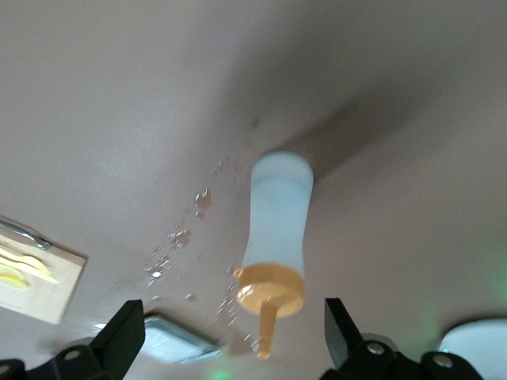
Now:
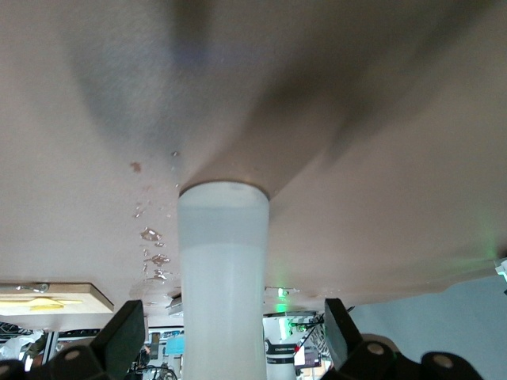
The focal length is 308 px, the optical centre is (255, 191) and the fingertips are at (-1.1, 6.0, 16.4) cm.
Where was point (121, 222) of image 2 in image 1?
[196, 174]
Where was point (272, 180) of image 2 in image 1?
[322, 164]
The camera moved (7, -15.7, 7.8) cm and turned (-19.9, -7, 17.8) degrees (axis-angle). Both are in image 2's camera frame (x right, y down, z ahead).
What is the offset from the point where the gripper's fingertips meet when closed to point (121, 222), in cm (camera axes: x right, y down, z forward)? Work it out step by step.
Same point in image 1: (196, 174)
Lens distortion: small
Corrected for the turn = (196, 174) rotated by (19.9, 7, -17.8) degrees = (211, 78)
Parallax in y = 78 - 222 = -144 px
Pixels from centre = 78 - 191 = -113 px
Depth = (focal length * move down - pixels from centre * move ahead) / parallax = (308 * (-15.7) - (-113) * 7.8) / (-144) = (-4835.6 - (-881.4)) / (-144) = -3954.2 / (-144) = 27.5 cm
Right of the camera = (x - centre x) * depth / focal length = (121 - 255) * 27.5 / 308 = -12.0 cm
Down from the camera = (y - centre y) * depth / focal length = (222 - 191) * 27.5 / 308 = 2.8 cm
From the fingertips = (right, down, depth) - fingertips = (-12.0, 2.8, 27.5) - (-1.1, 6.0, 16.4) = (-10.9, -3.2, 11.1) cm
Would closing now pinch that exact spot? no
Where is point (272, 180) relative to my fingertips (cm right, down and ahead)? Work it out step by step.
Same point in image 1: (322, 164)
Lens distortion: small
Corrected for the turn = (322, 164) rotated by (19.9, 7, -17.8) degrees = (341, 17)
Parallax in y = 17 - 180 = -163 px
Pixels from centre = 17 - 191 = -174 px
Depth = (focal length * move down - pixels from centre * move ahead) / parallax = (308 * (-15.7) - (-174) * 7.8) / (-163) = (-4835.6 - (-1357.2)) / (-163) = -3478.4 / (-163) = 21.3 cm
Right of the camera = (x - centre x) * depth / focal length = (272 - 255) * 21.3 / 308 = 1.2 cm
Down from the camera = (y - centre y) * depth / focal length = (180 - 191) * 21.3 / 308 = -0.8 cm
From the fingertips = (right, down, depth) - fingertips = (1.2, -0.8, 21.3) - (-1.1, 6.0, 16.4) = (2.3, -6.8, 4.9) cm
Would closing now pinch that exact spot? no
